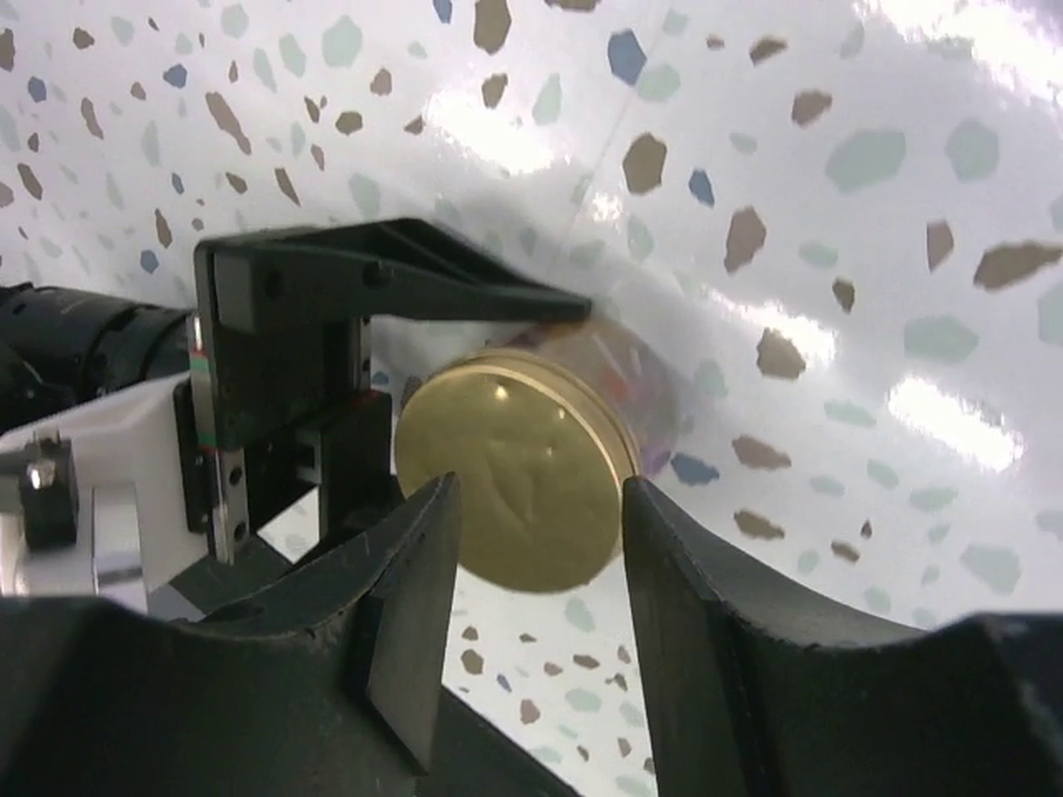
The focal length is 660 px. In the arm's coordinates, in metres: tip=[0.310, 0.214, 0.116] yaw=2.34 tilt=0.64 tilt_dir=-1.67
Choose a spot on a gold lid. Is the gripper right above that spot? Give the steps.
Gold lid: pixel (537, 449)
Going straight down, the gripper lands at: (608, 416)
Error right in the picture ≈ -0.019 m
Error up in the picture ≈ -0.012 m
Picture right, in the arm's axes = (cos(yaw), sin(yaw)) = (cos(2.34), sin(2.34)) = (-0.696, 0.718)
Picture up, in the arm's axes = (-sin(yaw), cos(yaw)) = (-0.718, -0.696)
Move = error right × picture right + error up × picture up = -0.019 × (-0.696, 0.718) + (-0.012) × (-0.718, -0.696) = (0.022, -0.005) m
New position = tip + move = (0.310, 0.214) + (0.022, -0.005) = (0.332, 0.209) m
Distance to move = √(0.022² + (-0.005)²) = 0.023 m
Lined up (within 0.02 m)? 0.023 ≥ 0.02, so no
